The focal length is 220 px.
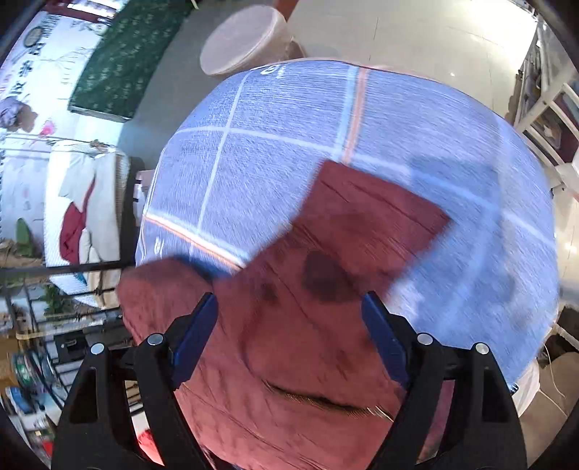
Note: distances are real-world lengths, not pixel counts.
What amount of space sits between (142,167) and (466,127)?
178.0 centimetres

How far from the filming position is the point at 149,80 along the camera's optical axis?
4.672ft

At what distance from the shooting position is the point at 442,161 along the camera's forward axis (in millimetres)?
122

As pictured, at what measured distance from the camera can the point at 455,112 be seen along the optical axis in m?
0.112

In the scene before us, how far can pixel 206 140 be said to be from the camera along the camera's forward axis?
0.814 feet

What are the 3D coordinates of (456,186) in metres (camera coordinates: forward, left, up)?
(0.121, -0.118, 0.034)

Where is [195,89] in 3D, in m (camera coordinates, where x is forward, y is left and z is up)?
(1.058, 0.557, 0.877)

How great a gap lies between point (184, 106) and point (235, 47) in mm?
863

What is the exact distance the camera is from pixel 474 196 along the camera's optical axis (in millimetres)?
113

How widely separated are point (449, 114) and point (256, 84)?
0.193 metres

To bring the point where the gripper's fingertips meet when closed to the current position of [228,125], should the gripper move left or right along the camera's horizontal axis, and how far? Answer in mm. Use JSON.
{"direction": "left", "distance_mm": 69}

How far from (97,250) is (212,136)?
56.44 inches

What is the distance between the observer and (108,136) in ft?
5.137

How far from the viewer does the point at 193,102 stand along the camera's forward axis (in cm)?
106.1

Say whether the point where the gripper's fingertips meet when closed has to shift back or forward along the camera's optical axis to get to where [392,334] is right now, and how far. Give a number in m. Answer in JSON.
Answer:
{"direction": "back", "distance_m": 0.056}

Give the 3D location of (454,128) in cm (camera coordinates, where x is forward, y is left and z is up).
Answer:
(11.4, -12.0, 7.7)

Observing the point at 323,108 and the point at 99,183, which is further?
the point at 99,183

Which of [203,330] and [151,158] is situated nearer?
[203,330]

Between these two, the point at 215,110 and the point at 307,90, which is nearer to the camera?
the point at 307,90

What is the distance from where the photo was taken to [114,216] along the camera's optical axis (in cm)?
104.7

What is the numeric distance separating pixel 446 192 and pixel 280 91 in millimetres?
173

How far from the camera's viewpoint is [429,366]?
52mm

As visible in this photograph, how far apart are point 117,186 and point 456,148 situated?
144.5cm

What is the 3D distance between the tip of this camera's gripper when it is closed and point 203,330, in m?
0.057

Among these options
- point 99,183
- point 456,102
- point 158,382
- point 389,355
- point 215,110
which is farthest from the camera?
point 99,183

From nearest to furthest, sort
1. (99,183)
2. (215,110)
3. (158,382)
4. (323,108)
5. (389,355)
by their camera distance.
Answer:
1. (158,382)
2. (389,355)
3. (323,108)
4. (215,110)
5. (99,183)

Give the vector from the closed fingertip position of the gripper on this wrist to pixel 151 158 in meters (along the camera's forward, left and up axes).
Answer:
(1.146, 0.953, 0.566)
